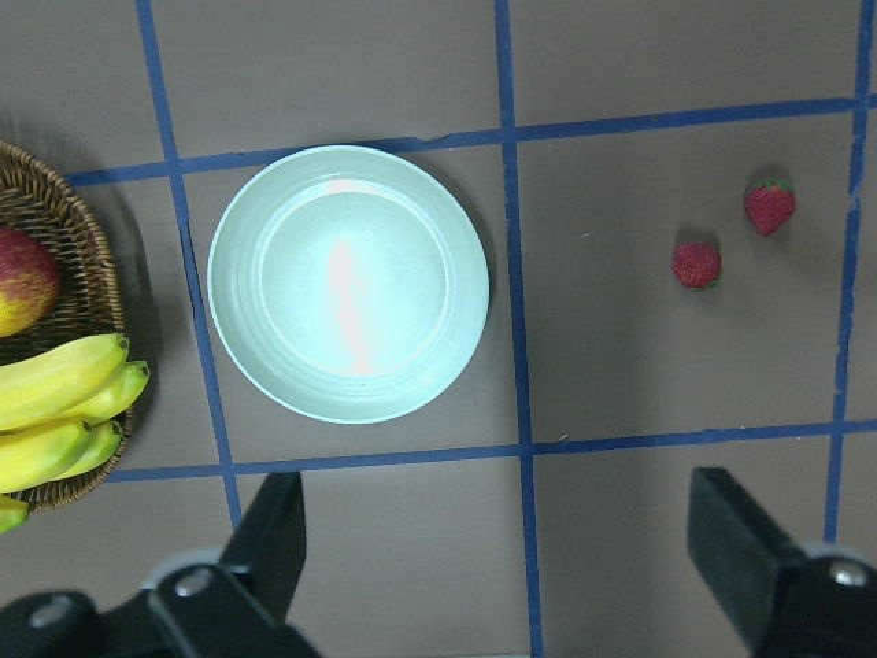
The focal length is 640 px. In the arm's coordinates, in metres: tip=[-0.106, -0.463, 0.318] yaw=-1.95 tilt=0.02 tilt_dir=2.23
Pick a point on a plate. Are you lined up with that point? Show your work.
Plate: pixel (348, 284)
Going straight down, the gripper lands at: (481, 286)
Offset right in the picture: about -0.095 m
Offset up in the picture: about 0.000 m
Picture right, in the arm's axes = (cos(yaw), sin(yaw)) = (cos(-1.95), sin(-1.95)) = (-0.370, -0.929)
Picture up, in the arm's axes = (-sin(yaw), cos(yaw)) = (0.929, -0.370)
Move = offset right * picture right + offset up * picture up = -0.095 * (-0.370, -0.929) + 0.000 * (0.929, -0.370) = (0.035, 0.088) m
New position = tip + move = (-0.106, -0.463) + (0.035, 0.088) = (-0.071, -0.375) m
Length of the move = sqrt(0.035^2 + 0.088^2) = 0.095 m
Lined up (within 0.02 m)? 0.095 >= 0.02, so no
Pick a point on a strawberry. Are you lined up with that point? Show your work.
Strawberry: pixel (769, 202)
Going straight down, the gripper lands at: (481, 286)
Offset right in the picture: about 0.190 m
Offset up in the picture: about 0.055 m
Picture right, in the arm's axes = (cos(yaw), sin(yaw)) = (cos(-1.95), sin(-1.95)) = (-0.370, -0.929)
Picture up, in the arm's axes = (-sin(yaw), cos(yaw)) = (0.929, -0.370)
Move = offset right * picture right + offset up * picture up = 0.190 * (-0.370, -0.929) + 0.055 * (0.929, -0.370) = (-0.019, -0.197) m
New position = tip + move = (-0.106, -0.463) + (-0.019, -0.197) = (-0.125, -0.660) m
Length of the move = sqrt((-0.019)^2 + (-0.197)^2) = 0.198 m
Lined up (within 0.02 m)? 0.198 >= 0.02, so no
